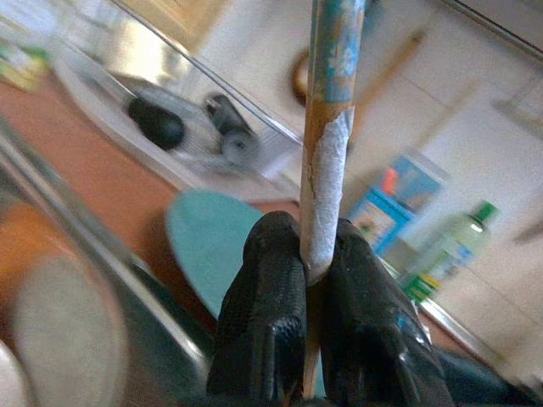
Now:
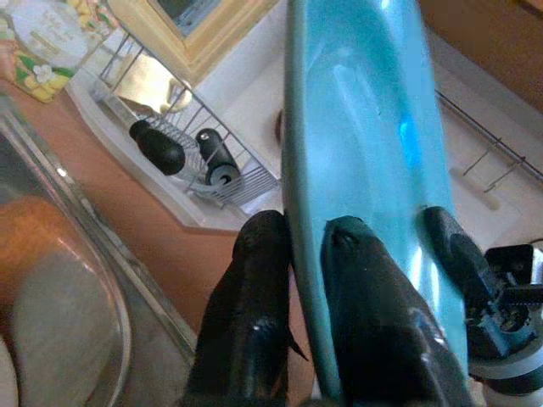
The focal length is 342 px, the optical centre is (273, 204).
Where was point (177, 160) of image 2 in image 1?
[179, 134]
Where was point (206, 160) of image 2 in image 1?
[217, 128]
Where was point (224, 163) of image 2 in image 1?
[236, 128]
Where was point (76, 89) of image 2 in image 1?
[63, 70]
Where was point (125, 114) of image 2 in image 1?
[117, 91]
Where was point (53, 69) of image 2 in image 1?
[25, 50]
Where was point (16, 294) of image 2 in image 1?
[15, 307]
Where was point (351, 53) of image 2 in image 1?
out of view
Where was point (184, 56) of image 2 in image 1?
[178, 15]
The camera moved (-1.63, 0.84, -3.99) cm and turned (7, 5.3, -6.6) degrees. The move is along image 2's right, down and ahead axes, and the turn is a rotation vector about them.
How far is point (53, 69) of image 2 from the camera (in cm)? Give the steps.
In image 1: (25, 50)
Lens distortion: small
With the camera's turn undone = (25, 50) rotated by (-7, -5.3, 6.6) degrees = (6, 60)
Shift in x = 6 - 53 = -47 px
Pixels from centre = 6 - 273 = -267 px
Depth = (focal length * move right - pixels from centre * move ahead) / shift = (342 * (-1.63) - (-267) * (-3.99)) / (-47) = (-557.46 - 1065.33) / (-47) = -1622.79 / (-47) = 34.5 cm
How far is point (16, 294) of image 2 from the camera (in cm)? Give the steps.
In image 1: (15, 307)
Lens distortion: small
With the camera's turn undone = (15, 307) rotated by (-7, -5.3, 6.6) degrees = (-66, 328)
Shift in x = -66 - 16 = -82 px
Pixels from centre = -66 - 273 = -339 px
Depth = (focal length * move right - pixels from centre * move ahead) / shift = (342 * (-1.63) - (-339) * (-3.99)) / (-82) = (-557.46 - 1352.61) / (-82) = -1910.07 / (-82) = 23.3 cm
